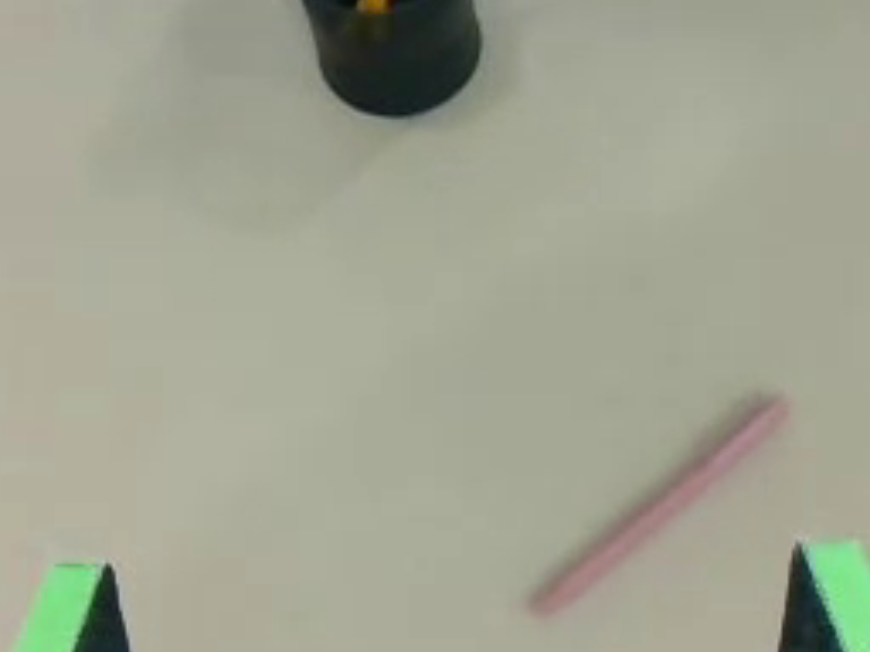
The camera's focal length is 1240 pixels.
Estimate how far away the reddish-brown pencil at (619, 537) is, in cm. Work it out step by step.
Physical span ≈ 14.2 cm
Opposite edges: (531, 613), (782, 399)
Apparent span = √((782 − 531)² + (613 − 399)²) = 330 px
Distance from the camera = focal length × physical span / apparent span = 1240 × 14.2 / 330 = 53.4 cm
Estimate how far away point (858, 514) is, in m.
0.506
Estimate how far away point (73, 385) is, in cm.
56.0
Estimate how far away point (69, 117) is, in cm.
61.3
